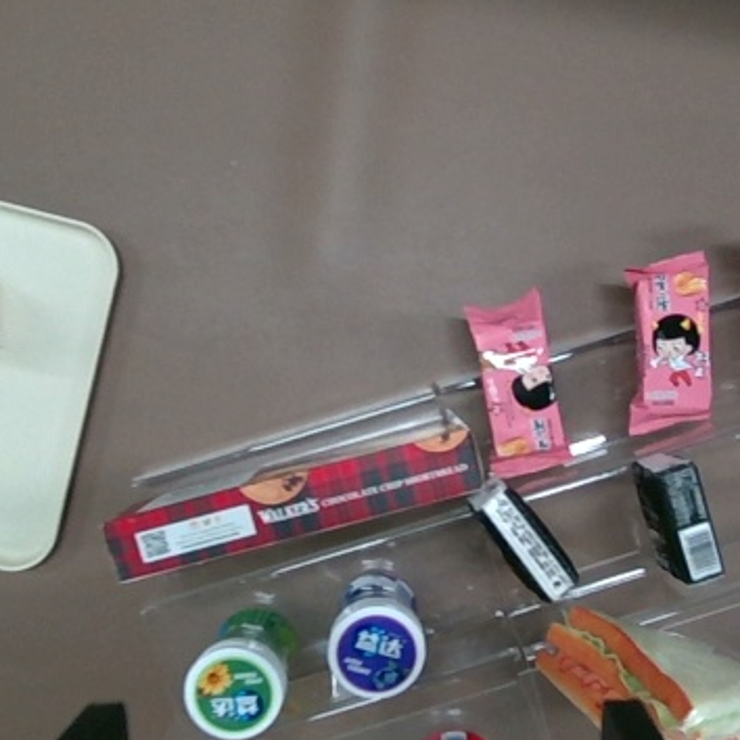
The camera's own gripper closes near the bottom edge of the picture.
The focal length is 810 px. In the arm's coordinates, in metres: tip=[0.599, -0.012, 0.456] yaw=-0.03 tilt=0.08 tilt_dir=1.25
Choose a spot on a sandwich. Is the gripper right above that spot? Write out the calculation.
Sandwich: at (713, 703)
Spot straight below the gripper: (397, 489)
Offset right in the image ~ 0.150 m
Offset up in the image ~ -0.090 m
Image right, in the arm's axes = (cos(yaw), sin(yaw)) = (cos(-0.03), sin(-0.03)) = (1.000, -0.030)
Image up, in the arm's axes = (-sin(yaw), cos(yaw)) = (0.030, 1.000)
Move = offset right * image right + offset up * image up = 0.150 * (1.000, -0.030) + (-0.090) * (0.030, 1.000) = (0.147, -0.095) m
Goal = tip + move = (0.599, -0.012) + (0.147, -0.095) = (0.746, -0.107) m
Distance to move = sqrt(0.147**2 + (-0.095)**2) = 0.175 m
Lined up (within 0.02 m)? 0.175 >= 0.02, so no
